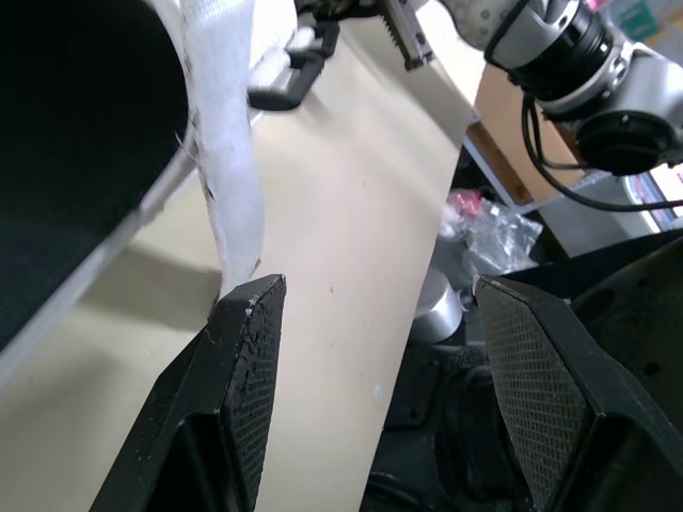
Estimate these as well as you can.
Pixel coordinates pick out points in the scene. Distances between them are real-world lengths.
Prompt: How far does point <200, 30> sit from point <501, 331>?
Response: 8.3 cm.

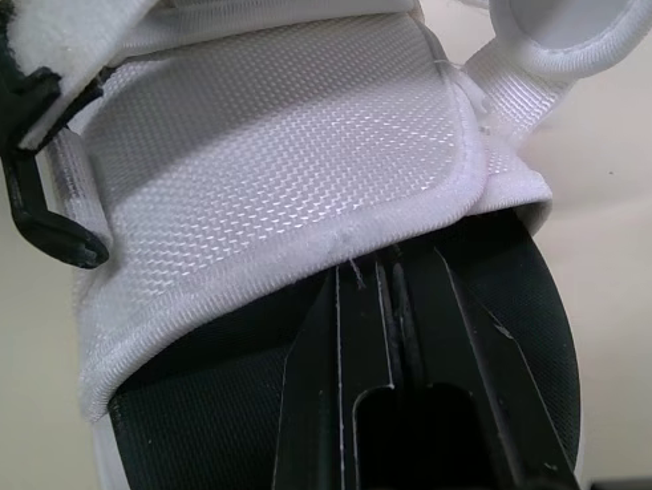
Prompt: How far does point <468, 379> sit from point <158, 418>?
Response: 5.4 cm.

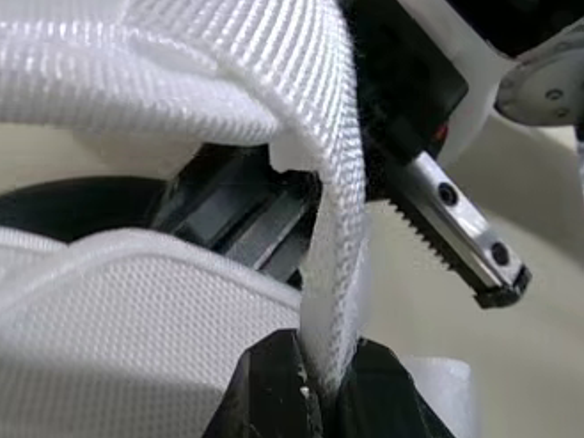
Prompt: How far does point <407, 380> sit from point <354, 169>?
Response: 2.3 cm.

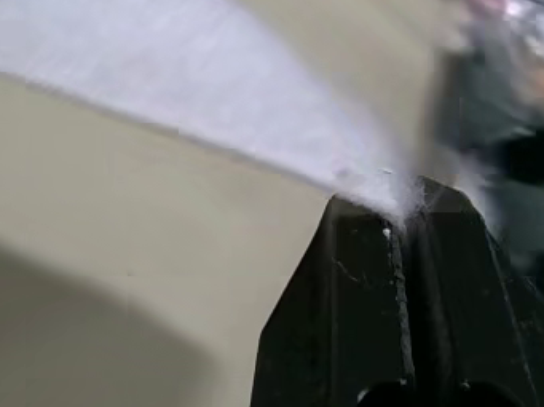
Prompt: How far does point <359, 273> sit from point <474, 237>?
Response: 1.5 cm.

